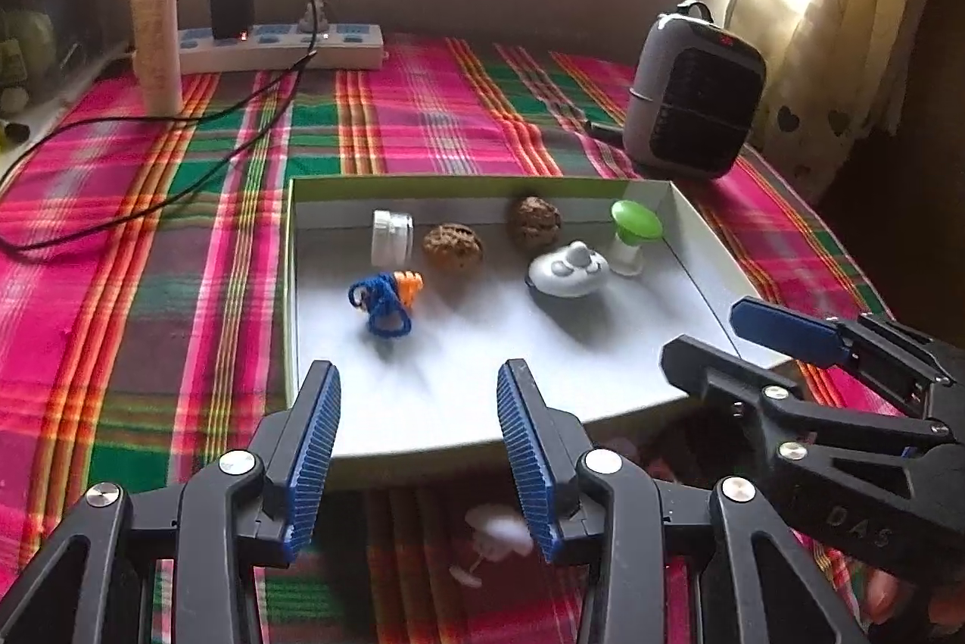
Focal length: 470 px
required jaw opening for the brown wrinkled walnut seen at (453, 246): 2.9 centimeters.
